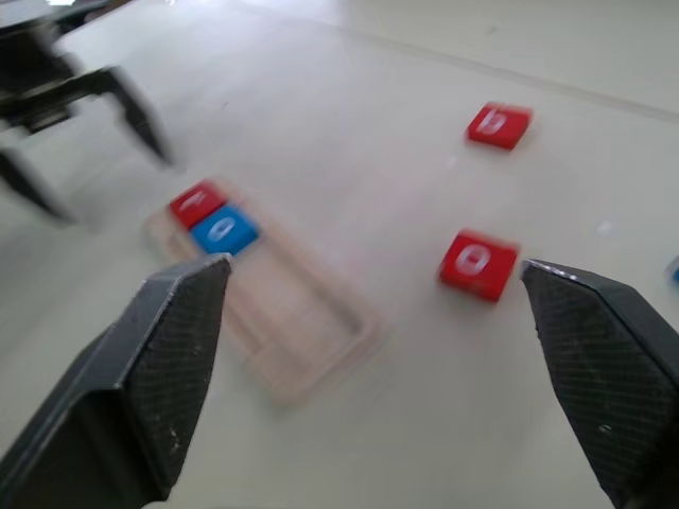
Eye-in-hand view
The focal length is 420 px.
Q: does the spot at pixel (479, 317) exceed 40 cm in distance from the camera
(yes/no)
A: No
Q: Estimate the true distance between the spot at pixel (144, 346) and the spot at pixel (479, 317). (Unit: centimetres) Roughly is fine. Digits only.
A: 16
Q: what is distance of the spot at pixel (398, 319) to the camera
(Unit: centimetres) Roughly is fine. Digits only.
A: 20
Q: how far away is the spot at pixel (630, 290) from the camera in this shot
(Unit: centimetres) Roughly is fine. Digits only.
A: 7
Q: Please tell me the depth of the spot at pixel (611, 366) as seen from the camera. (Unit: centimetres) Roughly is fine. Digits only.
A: 7
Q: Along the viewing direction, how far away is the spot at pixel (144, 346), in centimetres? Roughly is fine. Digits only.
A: 6
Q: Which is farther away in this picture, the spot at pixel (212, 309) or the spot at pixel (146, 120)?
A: spot at pixel (146, 120)
